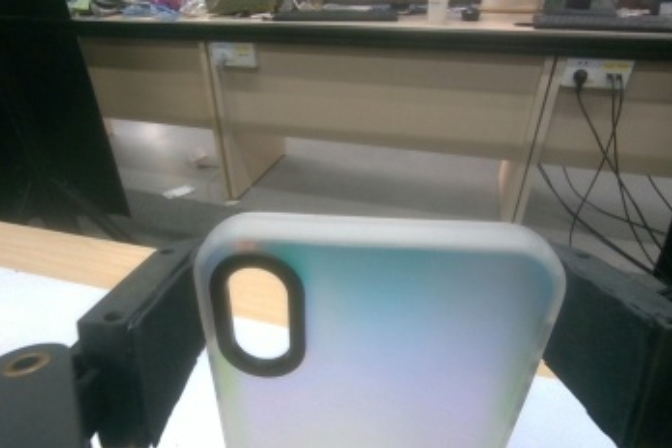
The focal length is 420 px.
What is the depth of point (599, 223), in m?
1.761
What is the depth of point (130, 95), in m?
1.789
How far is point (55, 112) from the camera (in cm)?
134.1
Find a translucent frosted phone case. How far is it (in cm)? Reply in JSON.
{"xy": [425, 296], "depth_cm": 7.7}
